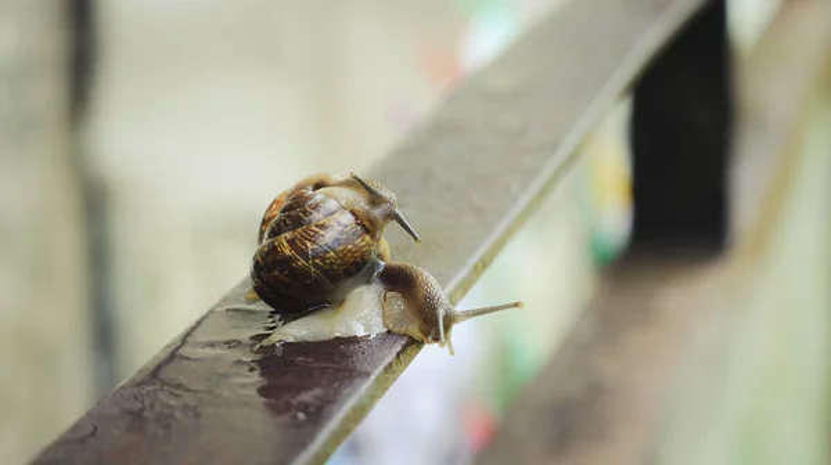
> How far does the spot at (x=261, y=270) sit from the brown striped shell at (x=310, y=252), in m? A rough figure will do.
0.01 m
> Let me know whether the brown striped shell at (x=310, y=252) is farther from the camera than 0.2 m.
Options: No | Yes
Yes
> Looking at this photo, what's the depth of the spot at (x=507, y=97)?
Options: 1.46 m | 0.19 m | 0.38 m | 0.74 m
0.38 m
